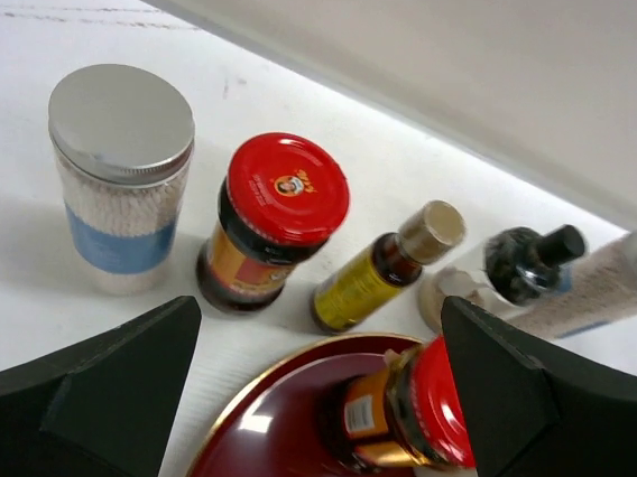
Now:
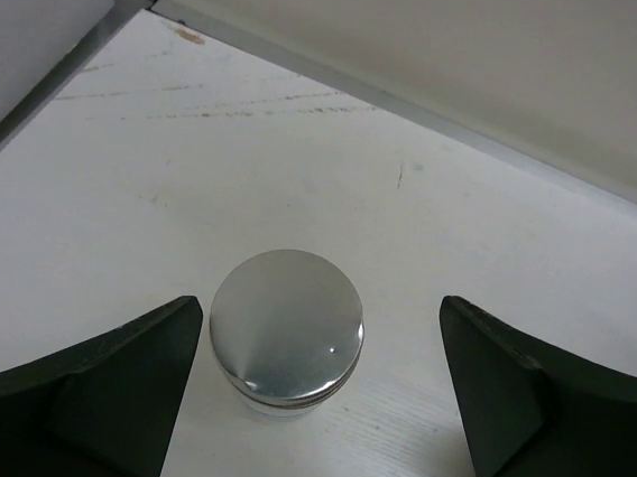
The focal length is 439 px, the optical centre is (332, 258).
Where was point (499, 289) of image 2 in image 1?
hidden
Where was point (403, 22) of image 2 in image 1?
out of view
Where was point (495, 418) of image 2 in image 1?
on the gripper
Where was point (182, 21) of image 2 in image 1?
out of view
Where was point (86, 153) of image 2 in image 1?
out of view
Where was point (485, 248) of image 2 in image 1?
hidden
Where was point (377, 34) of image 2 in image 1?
out of view
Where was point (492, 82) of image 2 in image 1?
[300, 11]
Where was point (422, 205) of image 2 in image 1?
[247, 113]
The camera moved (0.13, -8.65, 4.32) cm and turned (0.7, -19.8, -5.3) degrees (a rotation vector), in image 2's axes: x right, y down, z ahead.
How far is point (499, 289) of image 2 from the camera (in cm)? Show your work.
In image 1: hidden, so can't triangulate
Depth ≈ 34.4 cm
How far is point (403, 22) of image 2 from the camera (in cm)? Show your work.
In image 1: out of view, so can't triangulate
Depth ≈ 37.2 cm
